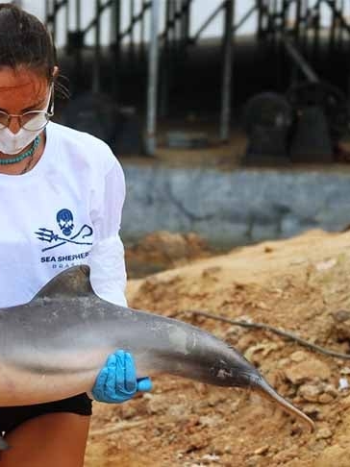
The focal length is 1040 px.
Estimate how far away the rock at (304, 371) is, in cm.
530.9
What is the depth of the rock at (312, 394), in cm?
516.4
